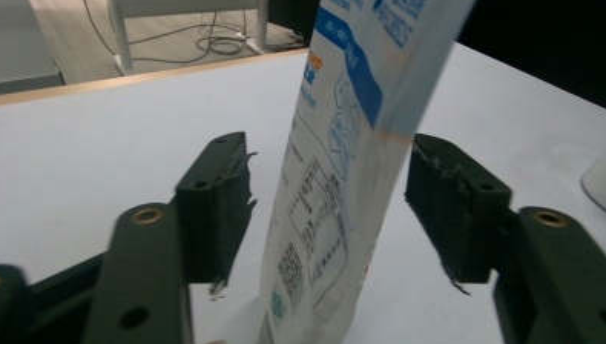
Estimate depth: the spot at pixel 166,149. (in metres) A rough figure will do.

0.27 m.

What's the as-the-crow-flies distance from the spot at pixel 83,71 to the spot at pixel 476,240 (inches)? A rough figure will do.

73 in.

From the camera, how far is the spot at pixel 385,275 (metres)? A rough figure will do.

0.21 m.

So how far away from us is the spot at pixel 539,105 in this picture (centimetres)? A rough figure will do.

45 cm.

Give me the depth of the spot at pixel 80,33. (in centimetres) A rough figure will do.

181 cm.

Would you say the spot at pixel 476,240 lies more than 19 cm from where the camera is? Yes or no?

No.

